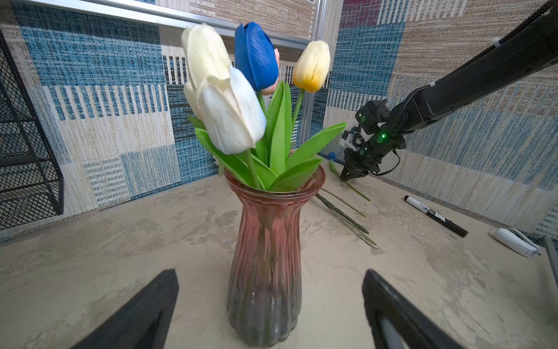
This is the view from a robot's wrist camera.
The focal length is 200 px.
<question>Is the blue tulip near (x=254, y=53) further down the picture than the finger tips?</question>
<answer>no</answer>
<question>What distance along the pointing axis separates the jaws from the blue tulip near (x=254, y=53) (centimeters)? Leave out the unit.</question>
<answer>8.9</answer>
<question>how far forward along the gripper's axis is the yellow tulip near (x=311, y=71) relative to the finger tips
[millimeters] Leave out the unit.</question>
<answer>144</answer>
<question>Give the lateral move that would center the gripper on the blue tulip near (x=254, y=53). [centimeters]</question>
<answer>left: 1.0</answer>
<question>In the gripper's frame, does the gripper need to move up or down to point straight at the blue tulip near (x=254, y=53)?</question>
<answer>up</answer>
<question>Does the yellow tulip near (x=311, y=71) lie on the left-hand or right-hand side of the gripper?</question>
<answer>right</answer>
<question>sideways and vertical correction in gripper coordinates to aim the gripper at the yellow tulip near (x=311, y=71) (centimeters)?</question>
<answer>right: 3.9 / up: 8.2</answer>
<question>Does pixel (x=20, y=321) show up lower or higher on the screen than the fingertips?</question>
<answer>lower</answer>
